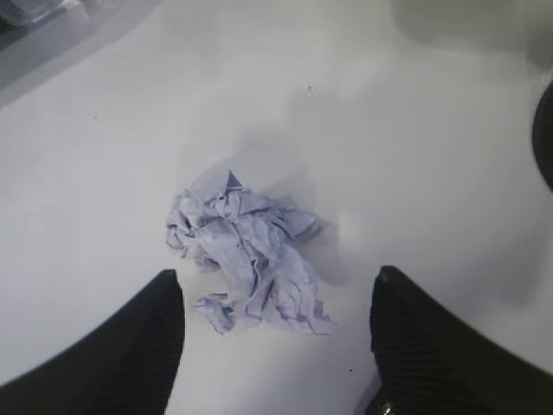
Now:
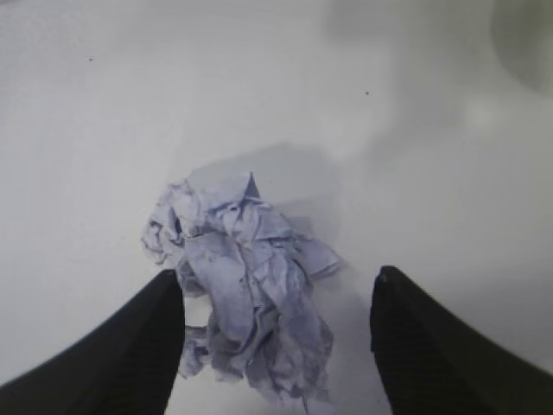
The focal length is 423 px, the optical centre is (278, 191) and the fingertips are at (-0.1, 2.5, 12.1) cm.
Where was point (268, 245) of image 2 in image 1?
[251, 216]
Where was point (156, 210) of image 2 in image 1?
[170, 216]
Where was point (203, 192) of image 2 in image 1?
[196, 191]
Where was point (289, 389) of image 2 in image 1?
[295, 317]
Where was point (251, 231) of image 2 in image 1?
[235, 209]
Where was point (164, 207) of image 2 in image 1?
[175, 212]
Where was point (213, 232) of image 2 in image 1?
[214, 220]
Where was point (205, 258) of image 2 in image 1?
[210, 237]
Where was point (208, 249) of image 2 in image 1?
[211, 230]
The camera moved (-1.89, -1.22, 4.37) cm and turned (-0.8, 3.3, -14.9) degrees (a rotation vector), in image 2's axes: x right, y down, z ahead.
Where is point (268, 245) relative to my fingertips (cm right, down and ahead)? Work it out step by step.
Match in image 1: (251, 216)
Lens distortion: small
Without the rotation = (251, 216) rotated by (0.8, -3.3, 14.9) degrees = (222, 199)
Disparity in x = 222 - 268 = -46 px
Pixels from centre = 222 - 278 = -56 px
Depth = (focal length * move right - pixels from centre * move ahead) / disparity = (423 * (-1.89) - (-56) * 4.37) / (-46) = (-799.47 - (-244.72)) / (-46) = -554.75 / (-46) = 12.1 cm
Right of the camera = (x - centre x) * depth / focal length = (268 - 278) * 12.1 / 423 = -0.3 cm
Down from the camera = (y - centre y) * depth / focal length = (245 - 191) * 12.1 / 423 = 1.5 cm
From the fingertips = (right, down, depth) - fingertips = (-0.3, 1.5, 12.1) - (-0.1, 2.5, 12.1) = (-0.2, -1.0, 0.0) cm
Between the fingers? yes
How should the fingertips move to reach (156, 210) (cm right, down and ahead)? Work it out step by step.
Match in image 1: (170, 216)
Lens distortion: small
Without the rotation = (170, 216) rotated by (0.8, -3.3, 14.9) degrees = (142, 178)
Disparity in y = 178 - 210 = -32 px
Pixels from centre = 178 - 191 = -13 px
Depth = (focal length * move down - pixels from centre * move ahead) / disparity = (423 * (-1.22) - (-13) * 4.37) / (-32) = (-516.06 - (-56.81)) / (-32) = -459.25 / (-32) = 14.4 cm
Right of the camera = (x - centre x) * depth / focal length = (156 - 278) * 14.4 / 423 = -4.2 cm
Down from the camera = (y - centre y) * depth / focal length = (210 - 191) * 14.4 / 423 = 0.6 cm
From the fingertips = (right, down, depth) - fingertips = (-4.2, 0.6, 14.4) - (-0.1, 2.5, 12.1) = (-4.1, -1.9, 2.3) cm
Between the fingers? no
